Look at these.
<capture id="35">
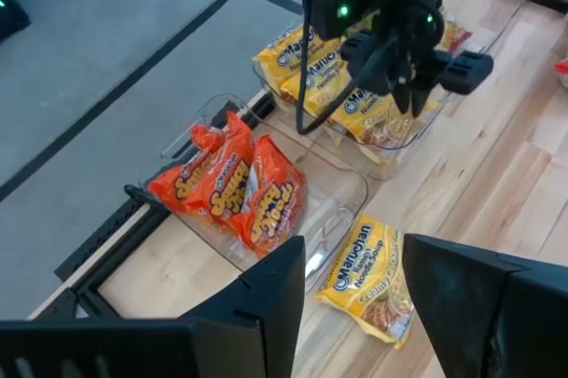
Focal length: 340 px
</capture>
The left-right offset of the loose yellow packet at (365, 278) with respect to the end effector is 40mm to the right.
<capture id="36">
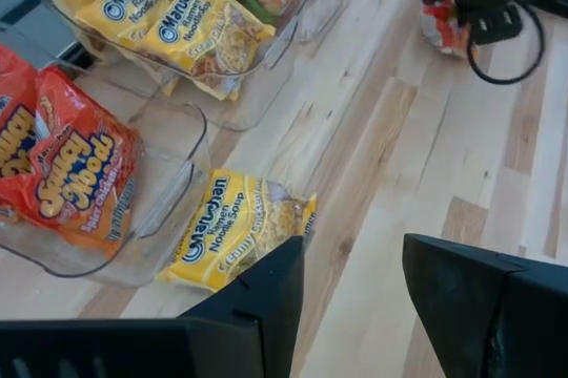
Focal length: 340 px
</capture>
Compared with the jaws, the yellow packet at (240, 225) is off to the left.
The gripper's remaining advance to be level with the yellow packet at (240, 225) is 194mm.
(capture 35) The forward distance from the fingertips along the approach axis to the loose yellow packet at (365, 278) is 243mm.
